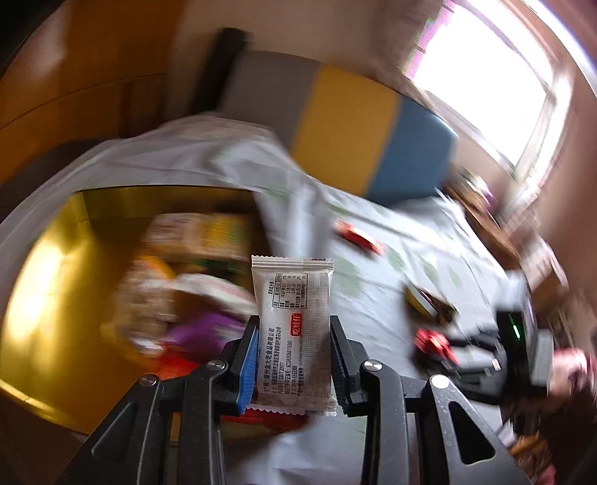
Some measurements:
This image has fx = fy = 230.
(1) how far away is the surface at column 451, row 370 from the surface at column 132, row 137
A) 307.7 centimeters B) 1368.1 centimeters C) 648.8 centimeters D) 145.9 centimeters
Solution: D)
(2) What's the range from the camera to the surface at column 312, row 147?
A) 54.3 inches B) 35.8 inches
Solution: B)
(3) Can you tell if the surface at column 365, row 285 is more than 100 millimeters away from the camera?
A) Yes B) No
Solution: A)
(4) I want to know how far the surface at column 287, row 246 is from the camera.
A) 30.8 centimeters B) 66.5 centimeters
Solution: A)
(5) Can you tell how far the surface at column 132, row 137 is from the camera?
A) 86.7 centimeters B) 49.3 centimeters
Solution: A)
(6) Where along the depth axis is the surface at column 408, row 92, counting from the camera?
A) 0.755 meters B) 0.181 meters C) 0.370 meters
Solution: A)
